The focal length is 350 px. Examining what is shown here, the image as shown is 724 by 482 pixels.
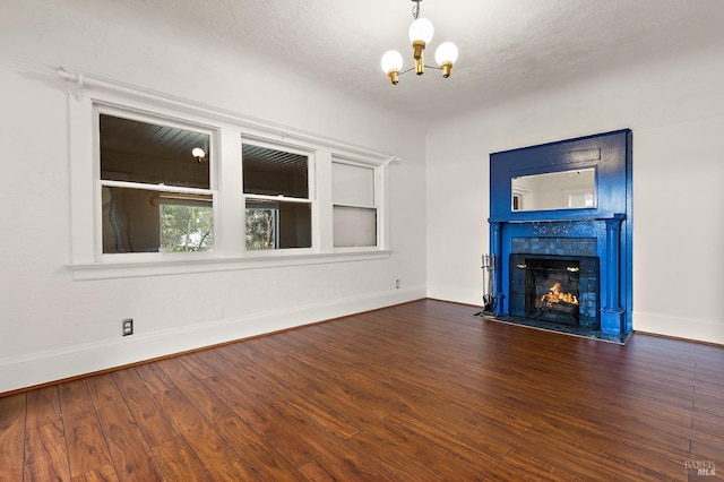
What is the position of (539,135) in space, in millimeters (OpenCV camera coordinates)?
(2321, -1387, 4570)

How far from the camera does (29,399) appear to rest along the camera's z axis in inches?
92.9

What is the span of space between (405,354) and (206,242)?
7.26 ft

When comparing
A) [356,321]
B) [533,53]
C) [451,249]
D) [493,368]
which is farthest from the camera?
[451,249]

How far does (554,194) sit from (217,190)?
399cm

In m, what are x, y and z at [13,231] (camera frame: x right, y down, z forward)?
(-2.49, -0.07, 2.48)

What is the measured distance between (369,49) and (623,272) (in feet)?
11.9

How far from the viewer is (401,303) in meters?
5.34

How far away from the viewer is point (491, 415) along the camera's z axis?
6.84 ft

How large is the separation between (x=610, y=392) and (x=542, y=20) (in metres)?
2.92

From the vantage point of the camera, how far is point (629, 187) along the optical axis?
389cm

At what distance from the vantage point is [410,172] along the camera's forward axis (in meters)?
5.53

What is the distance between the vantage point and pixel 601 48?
3.34 m

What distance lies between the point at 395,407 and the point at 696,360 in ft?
9.07

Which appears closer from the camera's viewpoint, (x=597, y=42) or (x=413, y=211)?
(x=597, y=42)

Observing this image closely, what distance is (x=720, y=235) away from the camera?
3420 mm

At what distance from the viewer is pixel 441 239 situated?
5.62 m

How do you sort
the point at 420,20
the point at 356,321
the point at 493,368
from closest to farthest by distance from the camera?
the point at 420,20 < the point at 493,368 < the point at 356,321

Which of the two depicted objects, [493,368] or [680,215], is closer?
[493,368]

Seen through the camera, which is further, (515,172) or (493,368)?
(515,172)

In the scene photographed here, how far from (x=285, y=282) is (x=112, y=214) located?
5.81 feet

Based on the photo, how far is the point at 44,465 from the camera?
1.69m

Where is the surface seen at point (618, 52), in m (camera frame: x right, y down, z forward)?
(2.51, -1.85, 3.42)
